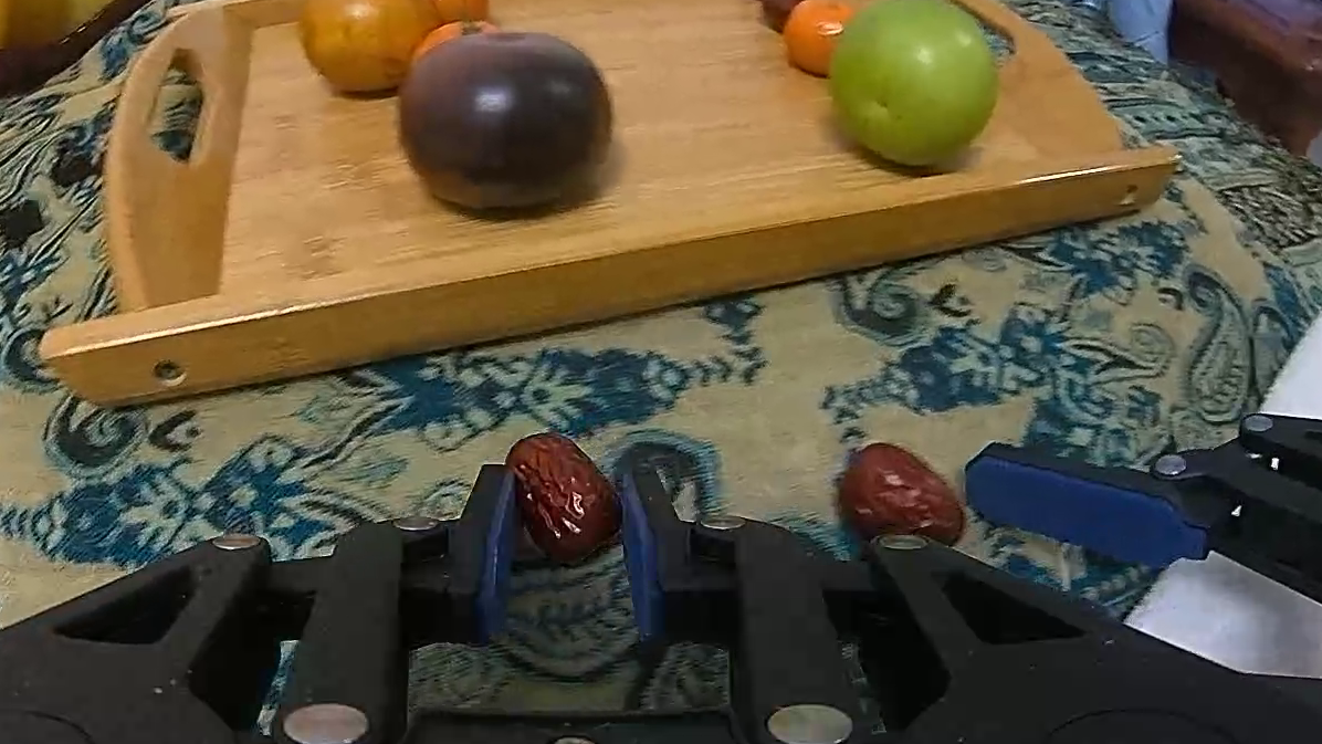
Operator: With x counting up from the image's left edge, would assigning the green apple's x to the dark purple fruit @ (506, 122) by mistake give an x that is too small or too large?
Robot: too large
Operator: Turn this photo 90° to the right: does the green apple end up below or above the dark purple fruit @ (506, 122)?
Robot: below
Operator: If the tray @ (313, 321) were knocked straight sideways toward the closer of the photo's left and right edges, which edge would it head for, left or right?
Robot: left
